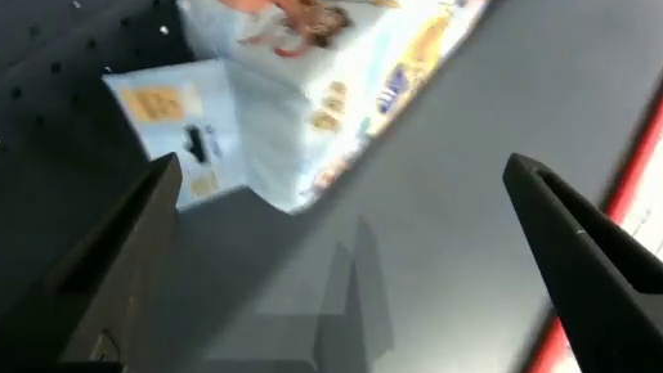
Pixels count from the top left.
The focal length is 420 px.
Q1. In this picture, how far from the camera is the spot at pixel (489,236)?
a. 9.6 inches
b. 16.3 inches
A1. a.

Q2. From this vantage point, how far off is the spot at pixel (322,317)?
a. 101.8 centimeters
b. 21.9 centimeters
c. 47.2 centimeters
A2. b.

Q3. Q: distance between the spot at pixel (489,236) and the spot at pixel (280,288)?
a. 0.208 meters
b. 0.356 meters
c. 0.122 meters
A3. c.

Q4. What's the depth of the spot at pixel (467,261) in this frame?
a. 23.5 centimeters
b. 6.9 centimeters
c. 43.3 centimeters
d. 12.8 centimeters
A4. a.

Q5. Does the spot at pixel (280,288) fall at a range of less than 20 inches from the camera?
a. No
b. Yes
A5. b.

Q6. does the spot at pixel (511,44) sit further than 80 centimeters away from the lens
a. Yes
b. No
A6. b.

